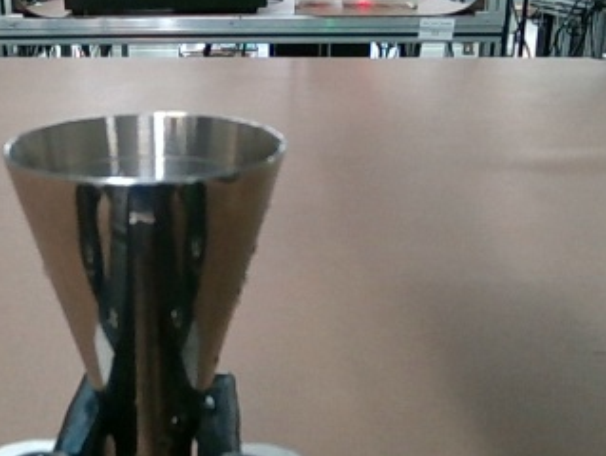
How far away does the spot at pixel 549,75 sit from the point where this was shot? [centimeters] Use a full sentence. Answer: Along the camera's viewing axis, the spot at pixel 549,75 is 102.6cm out.
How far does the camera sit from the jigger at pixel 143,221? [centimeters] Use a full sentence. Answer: From where the picture was taken, the jigger at pixel 143,221 is about 10.1cm away.
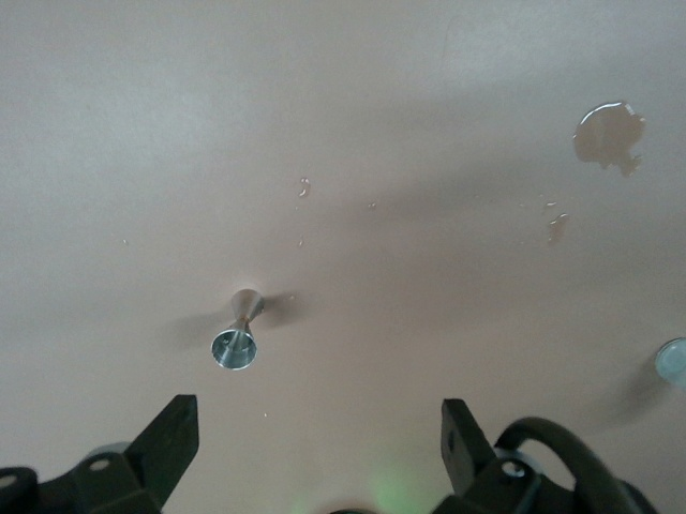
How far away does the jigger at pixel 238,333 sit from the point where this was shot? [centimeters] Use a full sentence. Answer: Along the camera's viewing axis, the jigger at pixel 238,333 is 45.6cm out.
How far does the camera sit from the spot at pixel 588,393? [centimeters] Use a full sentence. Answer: From where the picture was taken, the spot at pixel 588,393 is about 66.2cm away.
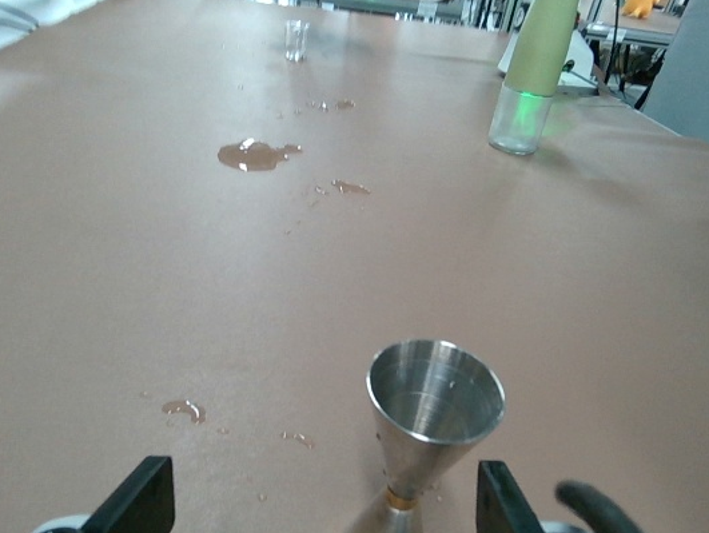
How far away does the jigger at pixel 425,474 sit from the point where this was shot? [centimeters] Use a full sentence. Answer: Along the camera's viewing axis, the jigger at pixel 425,474 is 18.1cm out.
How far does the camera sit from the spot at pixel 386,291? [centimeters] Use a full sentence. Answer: From where the picture was taken, the spot at pixel 386,291 is about 42.3cm away.
